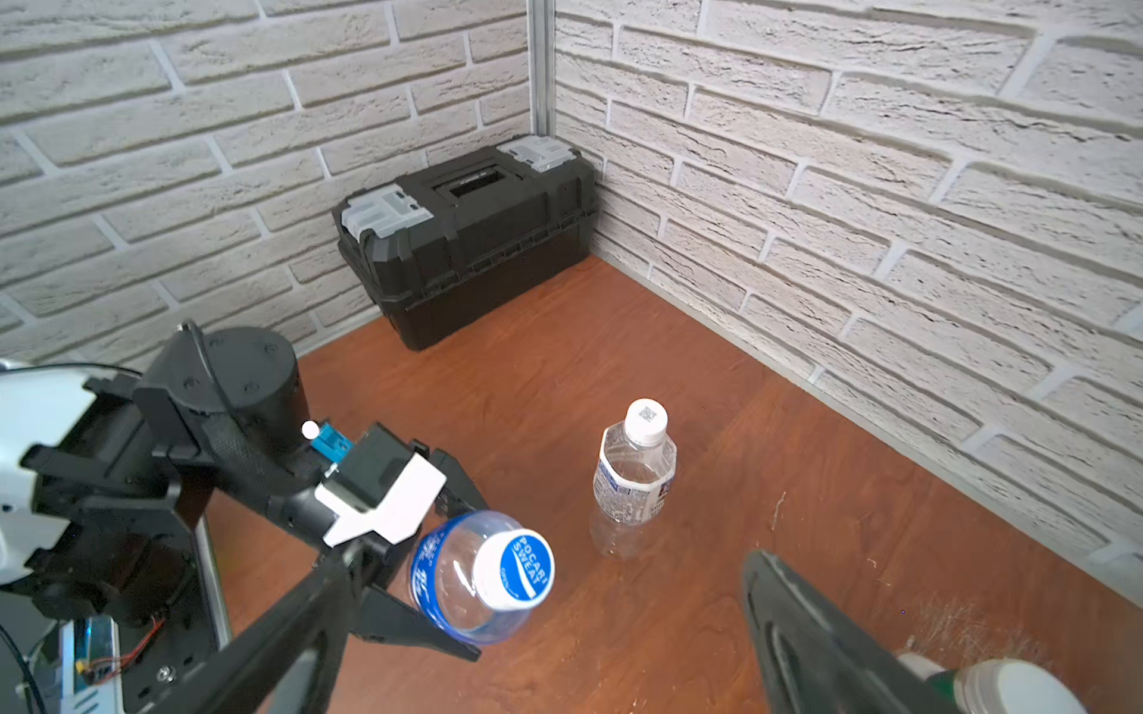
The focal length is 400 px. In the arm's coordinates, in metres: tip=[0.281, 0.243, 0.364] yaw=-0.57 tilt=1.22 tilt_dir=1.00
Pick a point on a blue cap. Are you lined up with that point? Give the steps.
Blue cap: at (518, 569)
Going straight down, the gripper lands at: (552, 711)
Gap right in the image ≈ -0.015 m
Gap up in the image ≈ 0.023 m
Image right, in the arm's axes = (cos(yaw), sin(yaw)) = (cos(-0.57), sin(-0.57)) = (0.842, -0.540)
Image up, in the arm's axes = (-sin(yaw), cos(yaw)) = (0.540, 0.842)
Move = gap right × image right + gap up × image up = -0.015 × (0.842, -0.540) + 0.023 × (0.540, 0.842) = (0.000, 0.027) m
Goal = tip + move = (0.281, 0.243) + (0.000, 0.027) = (0.281, 0.270) m
Distance to move = √(0.000² + 0.027²) = 0.027 m
Lined up (within 0.02 m)? 0.027 ≥ 0.02, so no
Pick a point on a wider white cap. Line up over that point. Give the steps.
Wider white cap: at (1014, 683)
Going straight down, the gripper lands at: (552, 711)
Gap right in the image ≈ 0.247 m
Gap up in the image ≈ 0.000 m
Image right, in the arm's axes = (cos(yaw), sin(yaw)) = (cos(-0.57), sin(-0.57)) = (0.842, -0.540)
Image up, in the arm's axes = (-sin(yaw), cos(yaw)) = (0.540, 0.842)
Move = gap right × image right + gap up × image up = 0.247 × (0.842, -0.540) + 0.000 × (0.540, 0.842) = (0.208, -0.133) m
Goal = tip + move = (0.281, 0.243) + (0.208, -0.133) = (0.489, 0.110) m
Distance to move = √(0.208² + (-0.133)²) = 0.247 m
Lined up before moving (within 0.02 m)? 0.247 ≥ 0.02, so no
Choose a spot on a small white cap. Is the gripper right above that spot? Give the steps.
Small white cap: at (645, 420)
Going straight down, the gripper lands at: (552, 711)
Gap right in the image ≈ 0.067 m
Gap up in the image ≈ 0.140 m
Image right, in the arm's axes = (cos(yaw), sin(yaw)) = (cos(-0.57), sin(-0.57)) = (0.842, -0.540)
Image up, in the arm's axes = (-sin(yaw), cos(yaw)) = (0.540, 0.842)
Move = gap right × image right + gap up × image up = 0.067 × (0.842, -0.540) + 0.140 × (0.540, 0.842) = (0.132, 0.082) m
Goal = tip + move = (0.281, 0.243) + (0.132, 0.082) = (0.413, 0.325) m
Distance to move = √(0.132² + 0.082²) = 0.155 m
Lined up (within 0.02 m)? 0.155 ≥ 0.02, so no
